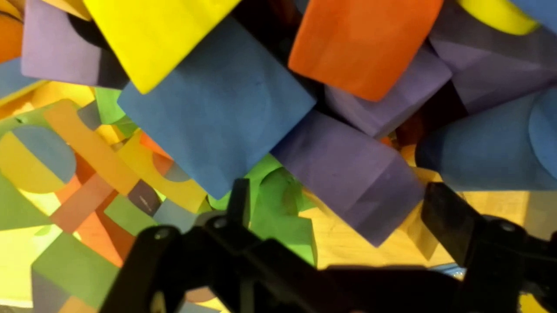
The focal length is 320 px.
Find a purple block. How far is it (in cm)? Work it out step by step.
Pixel: (354, 172)
Endpoints: (323, 201), (377, 141)
Size in the image = √((377 - 323)² + (201 - 141)²) = 81 px
Actual size ≈ 3.6 cm
Distance = focal length × actual size / size in the image = 320 × 3.6 / 81 = 14.2 cm
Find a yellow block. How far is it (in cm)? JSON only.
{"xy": [153, 31], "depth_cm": 11.2}
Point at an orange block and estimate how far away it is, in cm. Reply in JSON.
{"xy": [360, 37], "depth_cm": 9.9}
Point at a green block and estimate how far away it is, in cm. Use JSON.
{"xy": [70, 264], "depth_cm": 16.4}
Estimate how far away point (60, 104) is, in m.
0.192
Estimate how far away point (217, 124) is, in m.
0.156
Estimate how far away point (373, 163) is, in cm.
13.8
